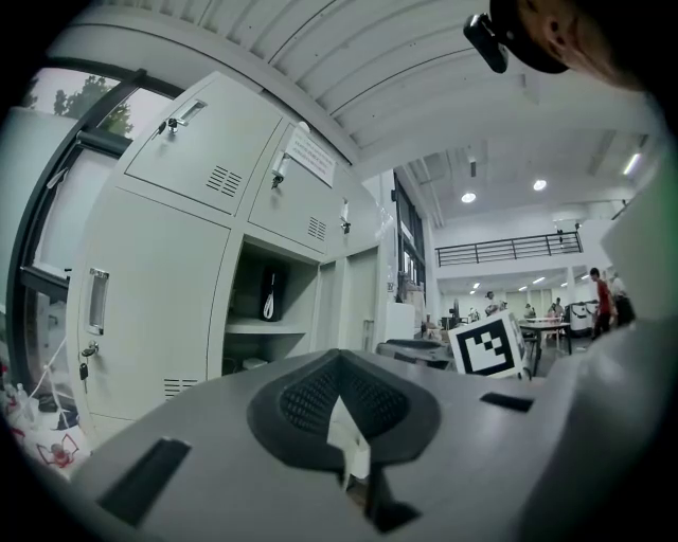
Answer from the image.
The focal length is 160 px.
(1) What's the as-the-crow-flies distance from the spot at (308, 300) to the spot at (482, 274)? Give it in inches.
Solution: 253.5 in or so.
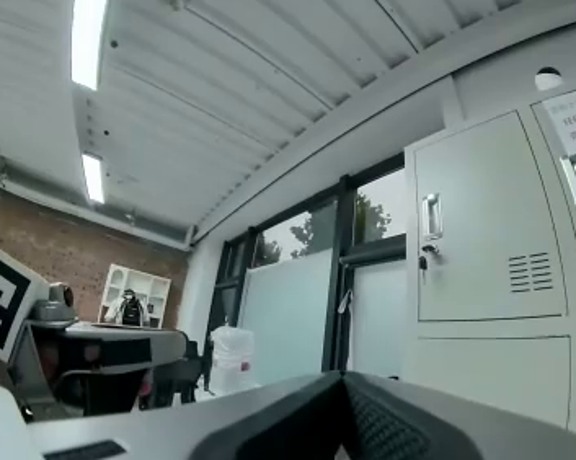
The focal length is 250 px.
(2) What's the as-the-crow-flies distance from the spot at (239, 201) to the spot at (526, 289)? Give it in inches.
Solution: 114.9 in or so.
